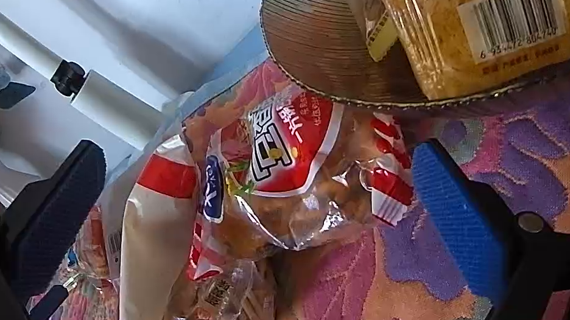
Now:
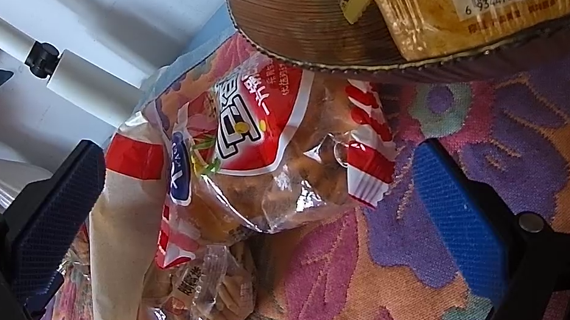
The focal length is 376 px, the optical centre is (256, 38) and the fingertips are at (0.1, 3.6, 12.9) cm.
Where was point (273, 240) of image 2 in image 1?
[294, 259]
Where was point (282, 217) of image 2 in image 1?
[309, 235]
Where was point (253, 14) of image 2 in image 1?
[287, 50]
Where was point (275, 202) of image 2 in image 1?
[303, 222]
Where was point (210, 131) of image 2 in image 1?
[243, 155]
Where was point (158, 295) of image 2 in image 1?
[184, 306]
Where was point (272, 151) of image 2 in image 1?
[303, 175]
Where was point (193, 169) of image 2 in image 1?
[227, 190]
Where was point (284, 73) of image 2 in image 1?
[316, 106]
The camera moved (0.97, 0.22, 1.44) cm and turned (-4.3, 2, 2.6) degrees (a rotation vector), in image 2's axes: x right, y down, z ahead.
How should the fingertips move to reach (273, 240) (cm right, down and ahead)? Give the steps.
Same point in image 1: (294, 259)
Lens distortion: too large to triangulate
Estimated depth ~ 15.9 cm
Right of the camera ~ 0.8 cm
Down from the camera ~ 9.5 cm
Offset = (right, down, depth) - fingertips = (0.8, 9.5, 15.9) - (0.1, 3.6, 12.9) = (0.7, 5.9, 3.0) cm
Is that point where the fingertips would close? no
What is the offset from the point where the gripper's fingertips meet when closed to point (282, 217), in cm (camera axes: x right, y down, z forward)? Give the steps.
Same point in image 1: (309, 235)
Lens distortion: too large to triangulate
Estimated depth ~ 12.4 cm
Right of the camera ~ 0.9 cm
Down from the camera ~ 6.4 cm
Offset = (right, down, depth) - fingertips = (0.9, 6.4, 12.4) - (0.1, 3.6, 12.9) = (0.8, 2.8, -0.5) cm
Is that point where the fingertips would close? no
